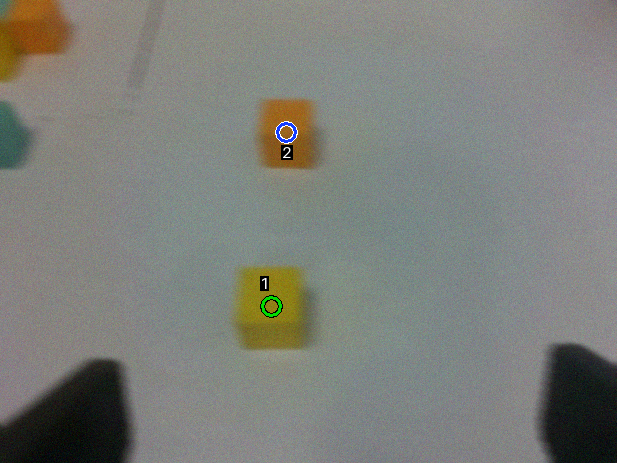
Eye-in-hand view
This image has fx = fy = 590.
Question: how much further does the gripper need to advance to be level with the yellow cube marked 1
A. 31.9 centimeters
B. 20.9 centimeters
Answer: B.

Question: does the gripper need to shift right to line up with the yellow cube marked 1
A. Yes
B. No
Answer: B.

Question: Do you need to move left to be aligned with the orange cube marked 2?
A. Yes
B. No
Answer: A.

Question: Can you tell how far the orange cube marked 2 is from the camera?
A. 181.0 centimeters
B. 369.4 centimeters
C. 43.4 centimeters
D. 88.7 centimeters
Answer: C.

